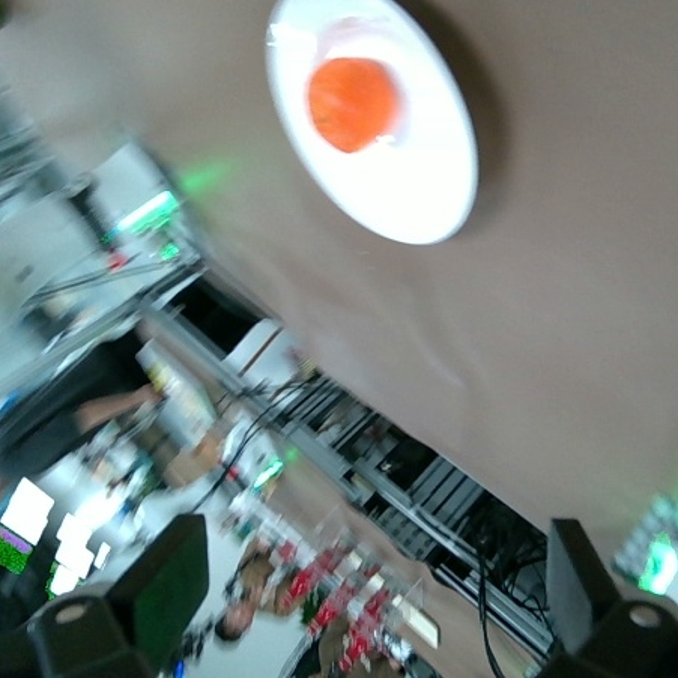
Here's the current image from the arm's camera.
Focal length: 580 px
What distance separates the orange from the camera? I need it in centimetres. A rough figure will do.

Around 44 cm

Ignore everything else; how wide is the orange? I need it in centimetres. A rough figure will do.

Around 7 cm

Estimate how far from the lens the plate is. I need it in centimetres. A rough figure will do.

Around 49 cm

